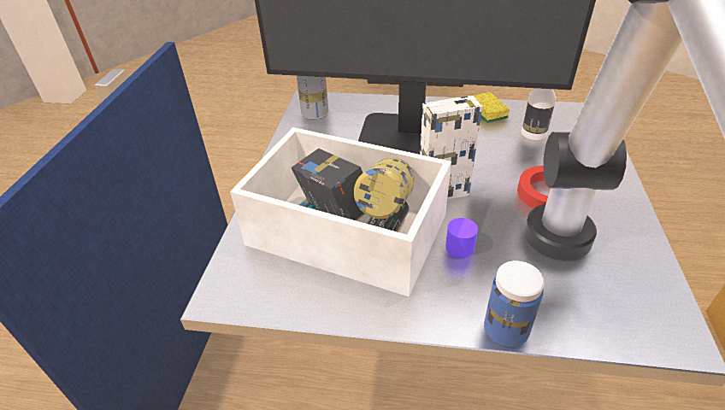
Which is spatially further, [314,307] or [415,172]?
[415,172]

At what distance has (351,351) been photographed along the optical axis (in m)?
1.505

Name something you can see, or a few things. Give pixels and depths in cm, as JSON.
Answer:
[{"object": "bottle", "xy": [539, 114], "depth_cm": 101.7}, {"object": "box", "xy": [329, 184], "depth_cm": 74.9}, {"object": "monitor", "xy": [425, 48], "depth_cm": 93.4}, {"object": "jar", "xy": [384, 188], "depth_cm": 71.0}]

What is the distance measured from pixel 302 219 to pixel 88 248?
510 millimetres

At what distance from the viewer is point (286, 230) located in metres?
0.768

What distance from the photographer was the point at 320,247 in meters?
0.761

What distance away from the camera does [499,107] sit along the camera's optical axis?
111.7 centimetres

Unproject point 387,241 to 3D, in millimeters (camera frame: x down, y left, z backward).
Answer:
(51, -36, -689)

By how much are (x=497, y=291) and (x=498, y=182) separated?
369mm

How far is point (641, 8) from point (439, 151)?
1.283 feet

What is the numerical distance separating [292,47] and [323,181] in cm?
36.5

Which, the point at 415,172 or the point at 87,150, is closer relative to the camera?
the point at 415,172

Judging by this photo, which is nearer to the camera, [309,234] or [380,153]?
[309,234]

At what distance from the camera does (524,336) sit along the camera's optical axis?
0.660 m

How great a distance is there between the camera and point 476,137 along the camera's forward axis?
83.7 cm

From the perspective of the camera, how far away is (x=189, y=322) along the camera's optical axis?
0.735 m

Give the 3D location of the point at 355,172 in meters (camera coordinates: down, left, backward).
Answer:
(-0.051, 0.011, -0.757)

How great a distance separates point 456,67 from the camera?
947mm
